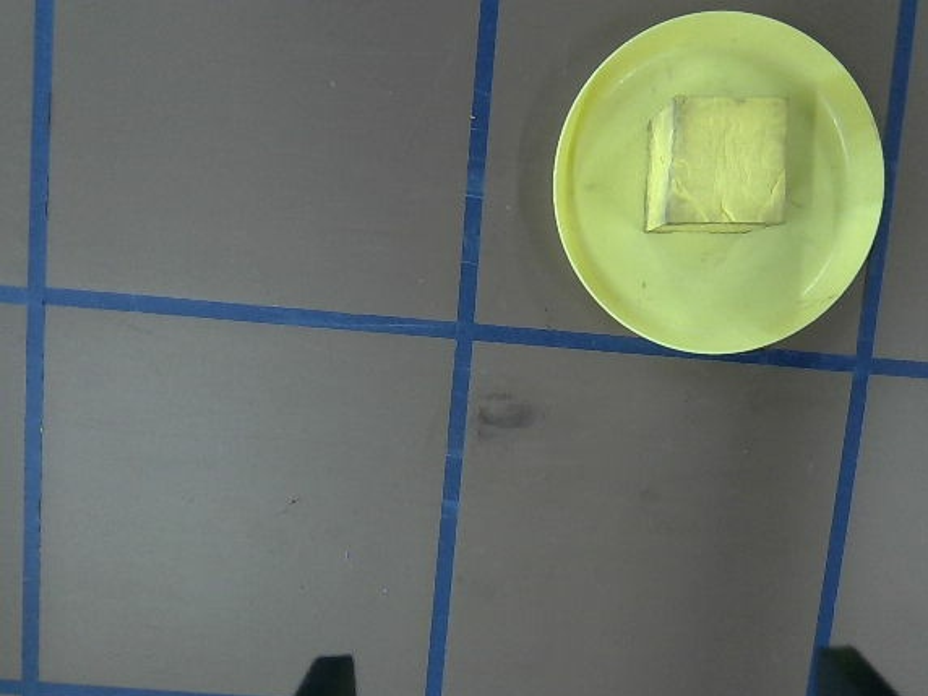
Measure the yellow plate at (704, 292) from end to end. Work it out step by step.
Physical size ≈ 18.1 cm
Edge pixels: (599, 302), (837, 63)
Size in pixels = √((837 - 599)² + (302 - 63)²) = 337 px
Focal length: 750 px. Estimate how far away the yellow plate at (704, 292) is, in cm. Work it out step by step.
Distance = focal length × physical size / size in pixels = 750 × 18.1 / 337 = 40.3 cm
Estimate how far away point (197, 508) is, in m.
0.440
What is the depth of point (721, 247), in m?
0.430
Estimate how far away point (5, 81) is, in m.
0.407
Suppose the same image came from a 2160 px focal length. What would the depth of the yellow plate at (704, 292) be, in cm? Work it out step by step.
Distance = focal length × physical size / size in pixels = 2160 × 18.1 / 337 = 116.0 cm
